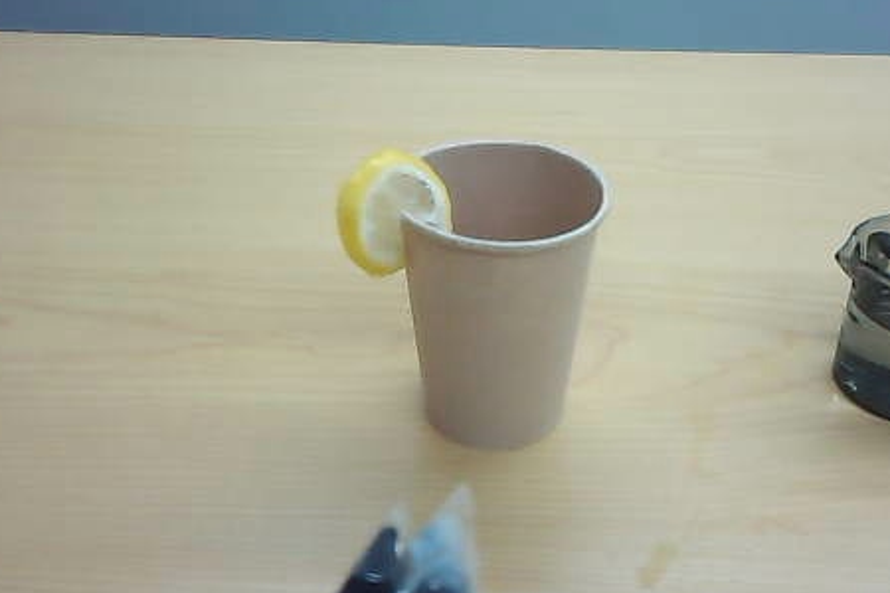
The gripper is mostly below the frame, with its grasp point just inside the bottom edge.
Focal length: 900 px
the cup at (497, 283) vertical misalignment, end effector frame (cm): down 7.6
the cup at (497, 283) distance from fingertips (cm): 18.2
